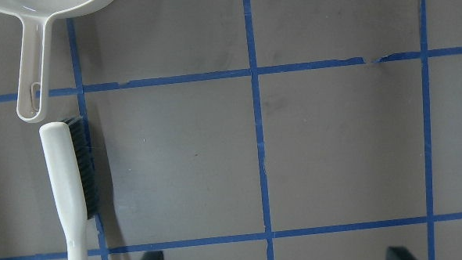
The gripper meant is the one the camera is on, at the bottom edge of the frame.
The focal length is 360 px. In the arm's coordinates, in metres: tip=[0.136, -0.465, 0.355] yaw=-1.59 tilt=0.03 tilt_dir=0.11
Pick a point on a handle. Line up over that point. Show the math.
Handle: pixel (37, 29)
Going straight down, the gripper lands at: (256, 151)
Offset right in the image ≈ -0.272 m
Offset up in the image ≈ 0.164 m
Image right, in the arm's axes = (cos(yaw), sin(yaw)) = (cos(-1.59), sin(-1.59)) = (-0.019, -1.000)
Image up, in the arm's axes = (-sin(yaw), cos(yaw)) = (1.000, -0.019)
Move = offset right * image right + offset up * image up = -0.272 * (-0.019, -1.000) + 0.164 * (1.000, -0.019) = (0.169, 0.269) m
Target = tip + move = (0.136, -0.465) + (0.169, 0.269) = (0.305, -0.196) m
Length of the move = sqrt(0.169^2 + 0.269^2) = 0.318 m
Lined up already (within 0.02 m)? 0.318 >= 0.02, so no
